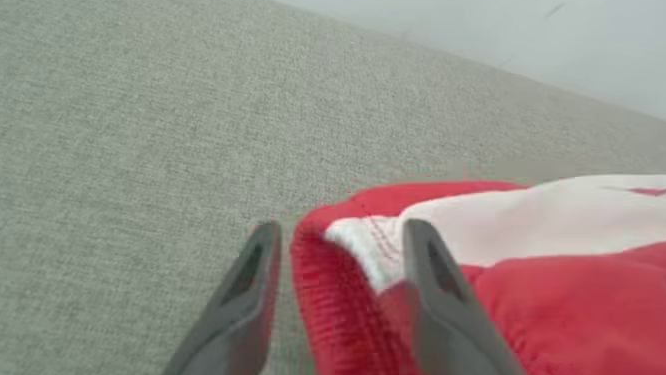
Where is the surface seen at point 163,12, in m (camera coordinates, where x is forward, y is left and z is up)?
(0.232, 0.079, 0.081)

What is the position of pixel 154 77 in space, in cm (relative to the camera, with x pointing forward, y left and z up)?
(19.5, 7.0, 4.3)

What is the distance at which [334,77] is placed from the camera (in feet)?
0.789

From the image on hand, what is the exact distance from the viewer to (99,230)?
140 mm

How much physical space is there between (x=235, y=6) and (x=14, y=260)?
0.579 ft

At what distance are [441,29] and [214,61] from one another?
0.307 m

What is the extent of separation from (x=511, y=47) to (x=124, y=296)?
0.445 m

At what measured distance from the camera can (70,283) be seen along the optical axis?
0.127m

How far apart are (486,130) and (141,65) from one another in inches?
6.42

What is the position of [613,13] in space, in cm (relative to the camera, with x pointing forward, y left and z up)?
(44.9, -25.8, 16.0)

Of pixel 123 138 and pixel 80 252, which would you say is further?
pixel 123 138

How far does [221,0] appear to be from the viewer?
10.19 inches

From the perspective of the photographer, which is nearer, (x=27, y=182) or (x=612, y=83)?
(x=27, y=182)

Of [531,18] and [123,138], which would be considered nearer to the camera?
[123,138]

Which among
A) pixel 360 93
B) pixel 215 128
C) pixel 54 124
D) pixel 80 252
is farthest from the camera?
pixel 360 93

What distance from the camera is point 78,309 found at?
123mm

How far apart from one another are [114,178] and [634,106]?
538 mm

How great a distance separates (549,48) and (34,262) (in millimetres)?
476

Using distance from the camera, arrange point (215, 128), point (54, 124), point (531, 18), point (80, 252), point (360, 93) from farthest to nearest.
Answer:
point (531, 18) → point (360, 93) → point (215, 128) → point (54, 124) → point (80, 252)

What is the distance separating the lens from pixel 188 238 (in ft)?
0.483

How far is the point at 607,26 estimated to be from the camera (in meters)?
0.456

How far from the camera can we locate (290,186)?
0.574ft

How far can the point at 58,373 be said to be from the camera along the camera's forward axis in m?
0.112
